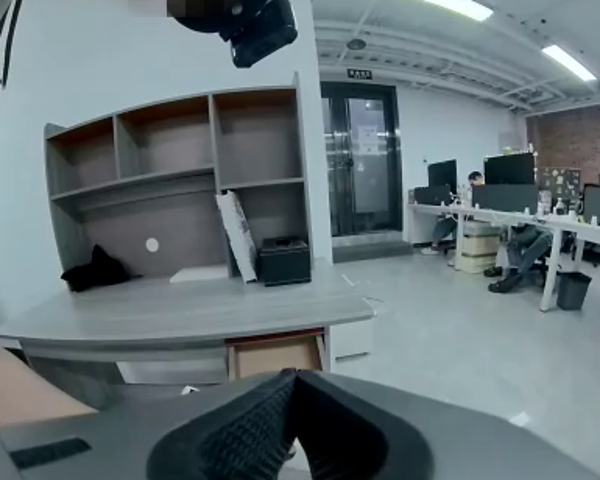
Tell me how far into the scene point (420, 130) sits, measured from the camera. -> about 3.50 m
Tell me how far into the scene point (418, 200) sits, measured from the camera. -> about 3.37 m
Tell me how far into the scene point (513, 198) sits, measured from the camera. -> about 1.71 m
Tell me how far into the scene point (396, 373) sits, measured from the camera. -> about 1.13 m
